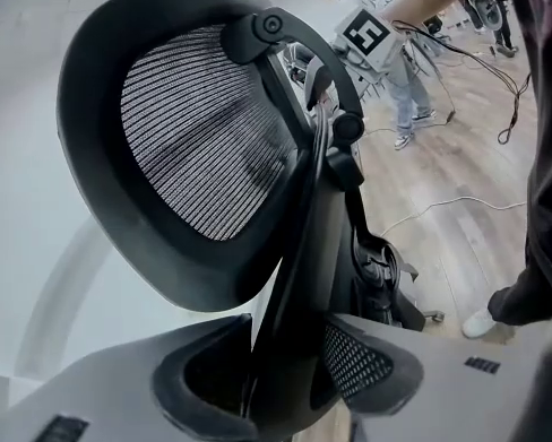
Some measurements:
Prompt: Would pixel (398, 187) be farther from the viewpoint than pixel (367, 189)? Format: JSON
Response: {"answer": false}

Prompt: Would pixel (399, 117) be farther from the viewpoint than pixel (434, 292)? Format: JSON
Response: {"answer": true}

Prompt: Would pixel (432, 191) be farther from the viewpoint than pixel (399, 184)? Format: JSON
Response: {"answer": false}

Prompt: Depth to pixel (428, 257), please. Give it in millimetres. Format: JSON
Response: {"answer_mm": 760}

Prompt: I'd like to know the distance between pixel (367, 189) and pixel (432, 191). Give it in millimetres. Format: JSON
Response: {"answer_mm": 564}

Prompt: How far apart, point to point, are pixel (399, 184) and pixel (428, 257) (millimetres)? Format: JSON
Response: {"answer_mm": 650}

